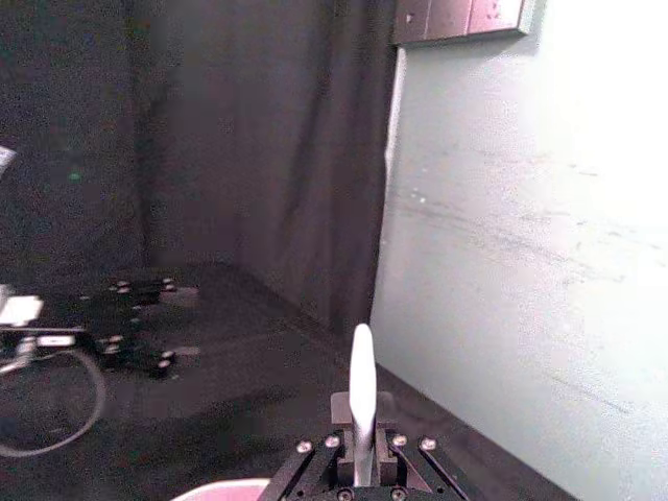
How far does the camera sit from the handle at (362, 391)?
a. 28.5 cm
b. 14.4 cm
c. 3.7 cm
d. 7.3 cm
b.
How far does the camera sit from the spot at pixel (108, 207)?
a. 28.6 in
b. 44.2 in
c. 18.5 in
a.
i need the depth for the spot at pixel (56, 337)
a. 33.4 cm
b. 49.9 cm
a.
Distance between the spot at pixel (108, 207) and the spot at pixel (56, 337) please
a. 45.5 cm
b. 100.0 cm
a.
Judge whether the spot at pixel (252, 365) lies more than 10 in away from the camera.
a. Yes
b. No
a.
